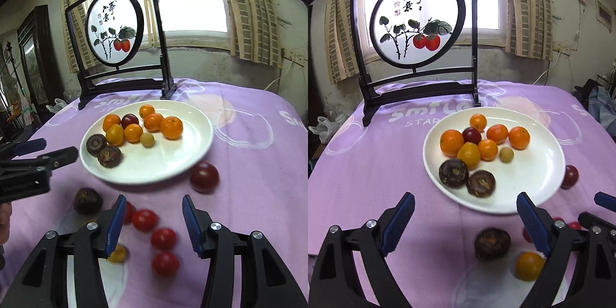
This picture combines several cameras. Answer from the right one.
Is the white plate near (543, 180) nearer to the camera than the point at (445, 74), or the other way round?

The white plate near (543, 180).

Which has the larger depth value, the small orange fruit near (529, 266) or the dark red fruit near (570, 176)?

The dark red fruit.

How far from the camera would you say the small tan fruit near (506, 154) is, in millimeters?

Approx. 239 millimeters.

Does the point at (430, 274) lie farther from the camera than the point at (535, 179)? Write 1 for yes and 0 for no.

0

Tell me the distance from the viewpoint to the point at (481, 78). Give it in millimeters.

Approx. 965 millimeters.

I'm wondering how far the small orange fruit near (529, 266) is from the dark red fruit near (570, 176). Give it in millimeters.

Approx. 158 millimeters.

nearer the camera? the point at (514, 61) or the point at (490, 275)

The point at (490, 275).

